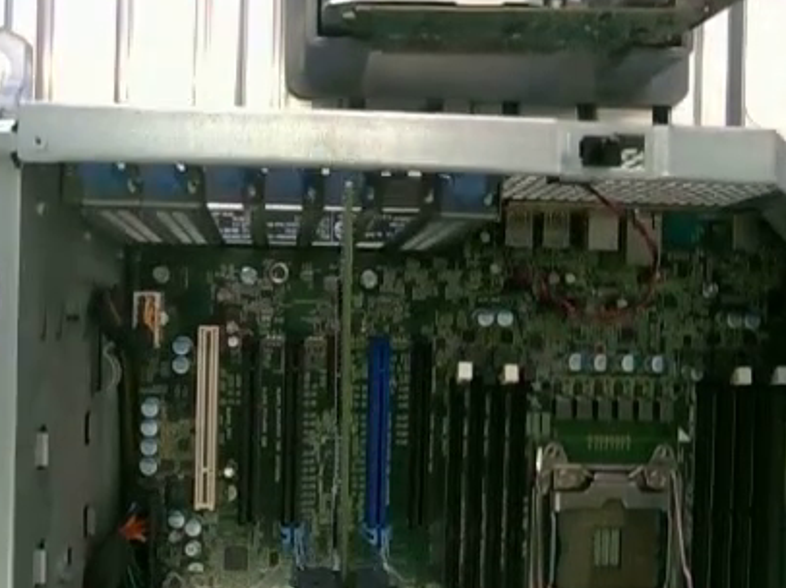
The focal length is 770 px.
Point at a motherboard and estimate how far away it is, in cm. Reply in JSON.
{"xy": [519, 418], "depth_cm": 37.3}
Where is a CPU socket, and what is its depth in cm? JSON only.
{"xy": [606, 559], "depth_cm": 37.5}
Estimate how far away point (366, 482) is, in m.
0.366
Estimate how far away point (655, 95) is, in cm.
39.2
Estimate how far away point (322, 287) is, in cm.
37.2
